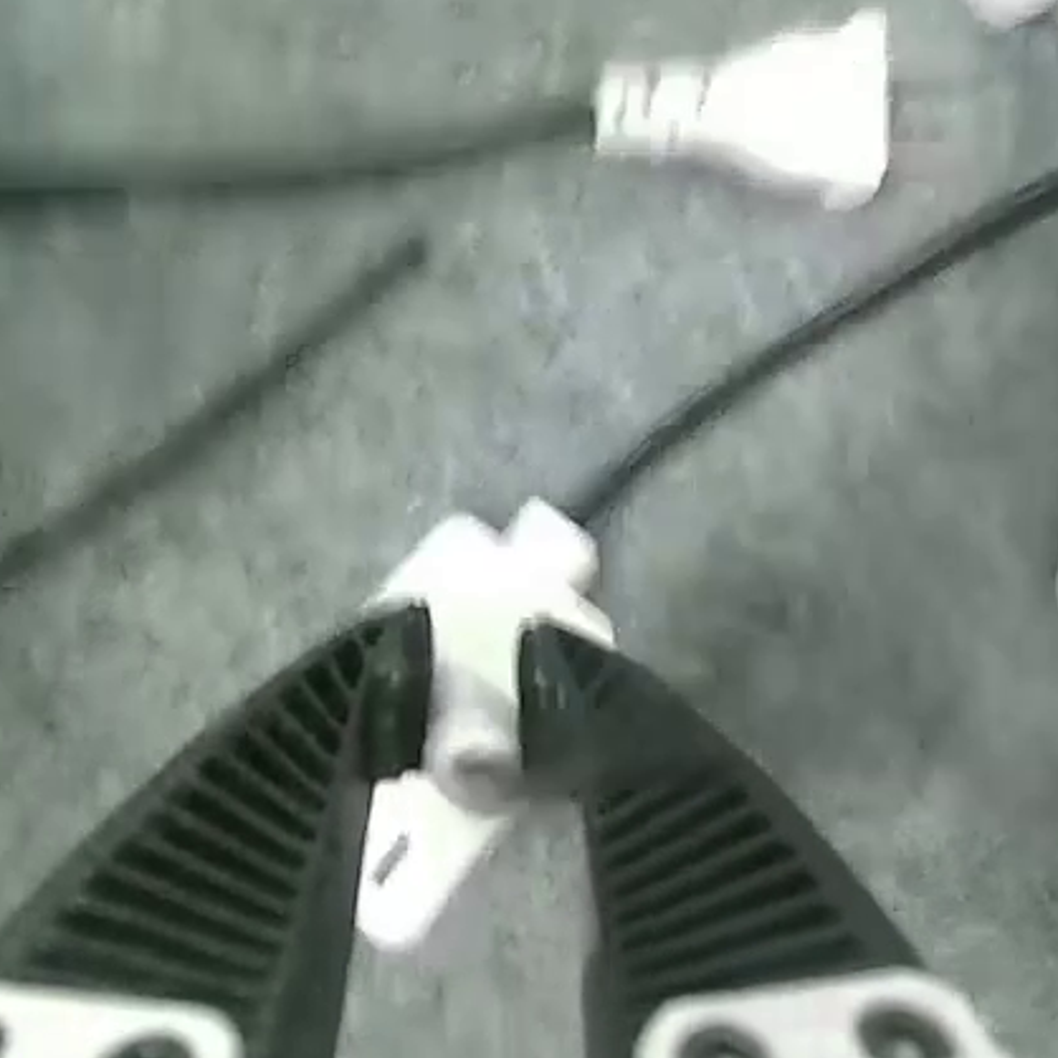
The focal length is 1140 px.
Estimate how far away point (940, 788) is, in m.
0.159
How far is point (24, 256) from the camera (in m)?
0.144
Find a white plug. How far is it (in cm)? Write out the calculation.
Pixel: (790, 110)
Endpoints: (596, 108), (887, 108)
Apparent span = 887 - 596 = 291 px
True span ≈ 3.9 cm
Depth = focal length · true span / apparent span = 1140 · 3.9 / 291 = 15.3 cm
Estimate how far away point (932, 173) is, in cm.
15.4
